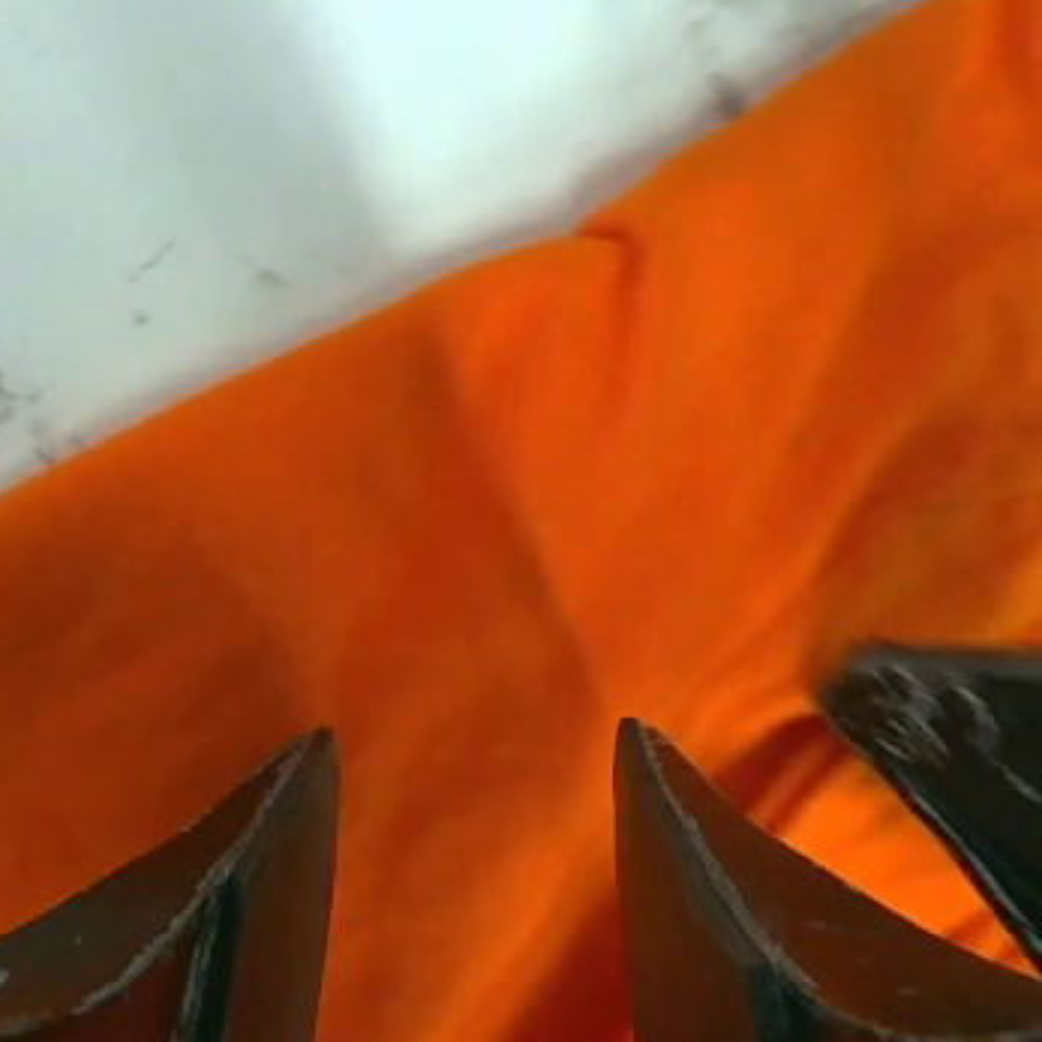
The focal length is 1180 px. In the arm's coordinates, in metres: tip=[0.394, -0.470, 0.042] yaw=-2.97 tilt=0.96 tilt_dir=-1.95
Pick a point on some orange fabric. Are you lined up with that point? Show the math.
Orange fabric: at (737, 430)
Spot straight below the gripper: (420, 732)
Gap right in the image ~ 0.051 m
Gap up in the image ~ 0.041 m
Image right, in the arm's axes = (cos(yaw), sin(yaw)) = (cos(-2.97), sin(-2.97)) = (-0.985, -0.171)
Image up, in the arm's axes = (-sin(yaw), cos(yaw)) = (0.171, -0.985)
Move = gap right * image right + gap up * image up = 0.051 * (-0.985, -0.171) + 0.041 * (0.171, -0.985) = (-0.043, -0.049) m
Target = tip + move = (0.394, -0.470) + (-0.043, -0.049) = (0.351, -0.519) m
Distance to move = sqrt((-0.043)**2 + (-0.049)**2) = 0.065 m
Lined up (within 0.02 m)? 0.065 >= 0.02, so no
